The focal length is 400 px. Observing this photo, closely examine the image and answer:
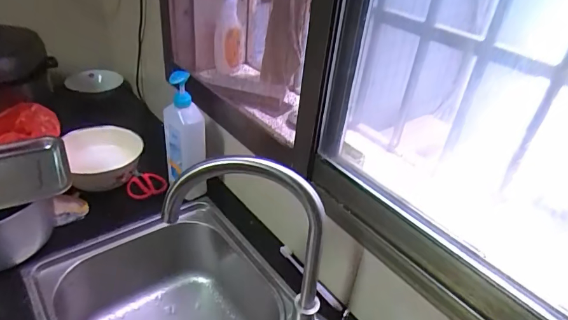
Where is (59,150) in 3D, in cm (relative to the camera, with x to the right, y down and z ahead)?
(-46.6, -2.0, 81.9)

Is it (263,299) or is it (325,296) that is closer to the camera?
(325,296)

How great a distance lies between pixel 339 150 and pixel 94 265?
57.6 cm

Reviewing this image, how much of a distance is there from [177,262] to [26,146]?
0.414 meters

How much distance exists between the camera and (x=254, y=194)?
0.847 metres

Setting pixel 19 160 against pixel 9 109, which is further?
pixel 9 109

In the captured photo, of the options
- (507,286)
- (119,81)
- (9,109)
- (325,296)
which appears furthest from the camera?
(119,81)

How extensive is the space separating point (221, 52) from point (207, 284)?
0.577 meters

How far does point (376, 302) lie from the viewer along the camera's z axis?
0.704 meters

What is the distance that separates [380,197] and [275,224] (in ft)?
1.146

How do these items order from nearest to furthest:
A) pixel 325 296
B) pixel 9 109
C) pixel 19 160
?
pixel 325 296 < pixel 19 160 < pixel 9 109

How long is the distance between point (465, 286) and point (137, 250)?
70.1cm

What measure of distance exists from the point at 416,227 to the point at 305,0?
58.7 cm

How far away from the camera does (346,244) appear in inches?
26.41

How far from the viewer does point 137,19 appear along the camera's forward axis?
1.293 metres

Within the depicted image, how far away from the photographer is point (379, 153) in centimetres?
81.7

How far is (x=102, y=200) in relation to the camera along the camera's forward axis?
926 millimetres

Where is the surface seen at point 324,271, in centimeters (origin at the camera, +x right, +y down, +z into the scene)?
(7.1, 19.7, 70.2)

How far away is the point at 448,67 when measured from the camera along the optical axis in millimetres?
768

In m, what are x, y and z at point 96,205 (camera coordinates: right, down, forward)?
(-0.436, 0.106, 0.921)

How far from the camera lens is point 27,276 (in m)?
0.735

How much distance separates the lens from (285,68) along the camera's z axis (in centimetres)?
89.6

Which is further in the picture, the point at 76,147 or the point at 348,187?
the point at 76,147
